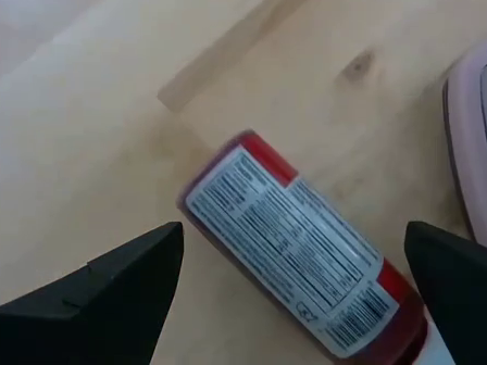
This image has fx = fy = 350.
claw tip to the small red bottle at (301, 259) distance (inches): 0.5
